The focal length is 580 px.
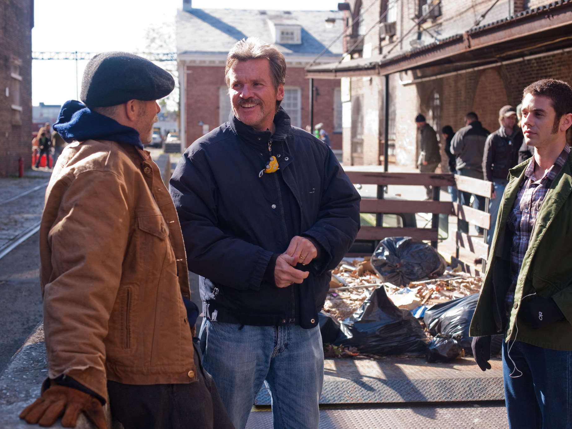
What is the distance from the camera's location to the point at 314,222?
2.49 metres

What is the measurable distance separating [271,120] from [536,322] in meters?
1.43

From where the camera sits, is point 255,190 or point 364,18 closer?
point 255,190

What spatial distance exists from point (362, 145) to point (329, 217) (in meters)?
22.8

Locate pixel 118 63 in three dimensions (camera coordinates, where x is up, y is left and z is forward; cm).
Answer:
(48, 53, 184)

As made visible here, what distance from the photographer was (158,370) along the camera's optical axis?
5.75 feet

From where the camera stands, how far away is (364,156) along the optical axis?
24.0m

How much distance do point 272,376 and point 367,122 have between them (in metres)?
21.9

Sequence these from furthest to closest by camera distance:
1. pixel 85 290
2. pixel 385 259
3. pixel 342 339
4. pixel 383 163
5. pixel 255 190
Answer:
pixel 383 163 > pixel 385 259 > pixel 342 339 > pixel 255 190 > pixel 85 290

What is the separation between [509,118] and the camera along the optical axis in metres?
8.06

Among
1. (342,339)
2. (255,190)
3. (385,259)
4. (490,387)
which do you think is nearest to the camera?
(255,190)

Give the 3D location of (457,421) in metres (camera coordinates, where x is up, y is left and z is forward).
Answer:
(-1.28, -1.06, 3.56)

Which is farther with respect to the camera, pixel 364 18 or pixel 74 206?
pixel 364 18

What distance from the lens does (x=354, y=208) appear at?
2.55 meters

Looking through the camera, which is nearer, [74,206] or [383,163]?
[74,206]

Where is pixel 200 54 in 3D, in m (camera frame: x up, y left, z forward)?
(9.75, 5.19, 35.27)

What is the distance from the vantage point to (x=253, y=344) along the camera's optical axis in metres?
2.33

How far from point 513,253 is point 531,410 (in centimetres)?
74

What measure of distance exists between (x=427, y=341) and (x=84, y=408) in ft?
12.2

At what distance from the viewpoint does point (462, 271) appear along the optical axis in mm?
7375

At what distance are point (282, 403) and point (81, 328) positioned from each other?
1147 mm

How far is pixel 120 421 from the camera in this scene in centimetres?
185

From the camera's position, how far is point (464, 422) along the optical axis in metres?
3.55
